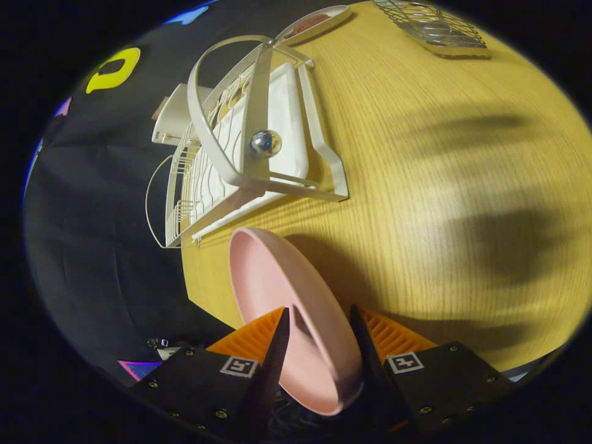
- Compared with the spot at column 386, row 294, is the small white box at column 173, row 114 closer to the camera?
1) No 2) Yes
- 1) No
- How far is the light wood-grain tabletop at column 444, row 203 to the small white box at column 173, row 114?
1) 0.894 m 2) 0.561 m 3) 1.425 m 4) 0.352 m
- 2) 0.561 m
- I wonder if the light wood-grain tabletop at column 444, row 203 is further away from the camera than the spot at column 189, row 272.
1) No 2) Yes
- 1) No
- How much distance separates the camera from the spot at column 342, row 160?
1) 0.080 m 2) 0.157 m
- 2) 0.157 m
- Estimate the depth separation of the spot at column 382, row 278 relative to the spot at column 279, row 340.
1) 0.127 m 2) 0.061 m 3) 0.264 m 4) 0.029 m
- 4) 0.029 m
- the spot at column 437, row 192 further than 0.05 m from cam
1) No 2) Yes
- 2) Yes
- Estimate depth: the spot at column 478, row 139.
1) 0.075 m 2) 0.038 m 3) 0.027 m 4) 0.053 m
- 1) 0.075 m
